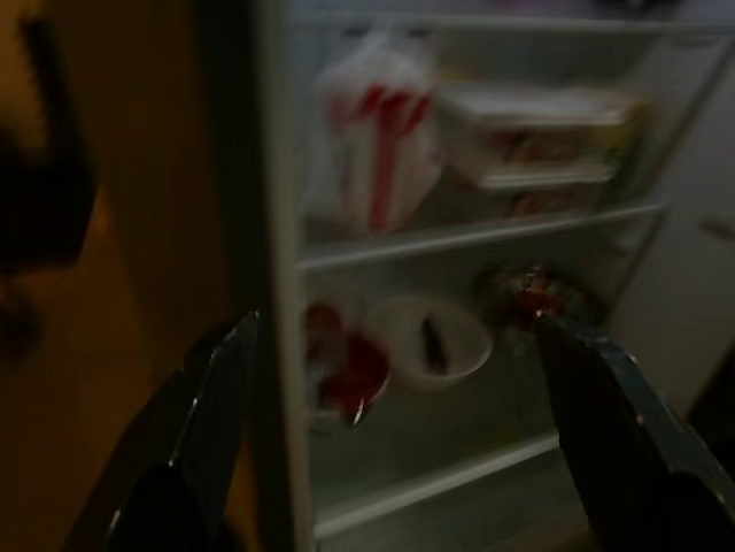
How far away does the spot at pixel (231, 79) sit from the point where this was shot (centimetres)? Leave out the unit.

18.3

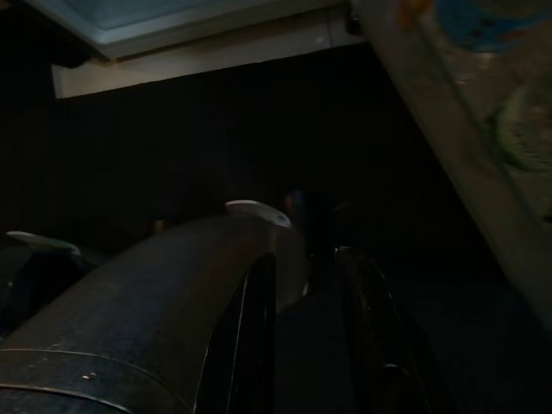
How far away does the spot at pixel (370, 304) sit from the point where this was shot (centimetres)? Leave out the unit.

7.9

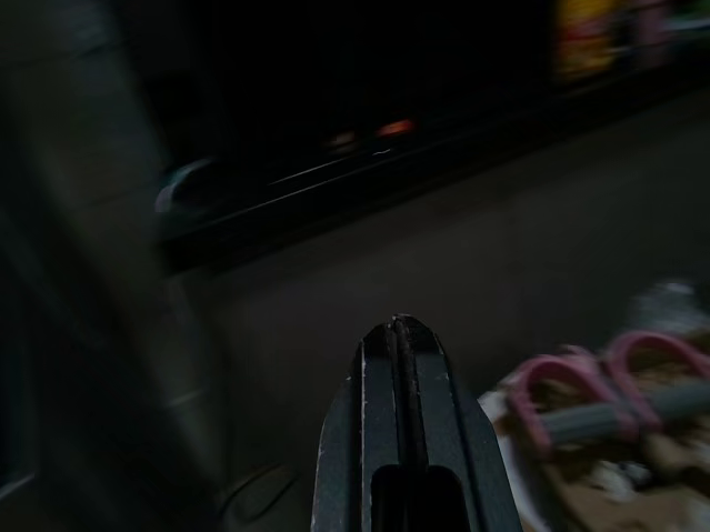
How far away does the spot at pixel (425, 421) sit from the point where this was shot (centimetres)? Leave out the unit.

7.4

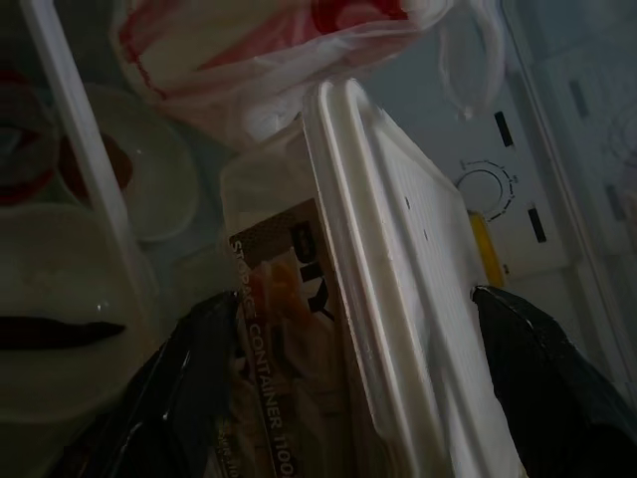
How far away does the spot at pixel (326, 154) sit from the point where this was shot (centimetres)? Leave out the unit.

10.1

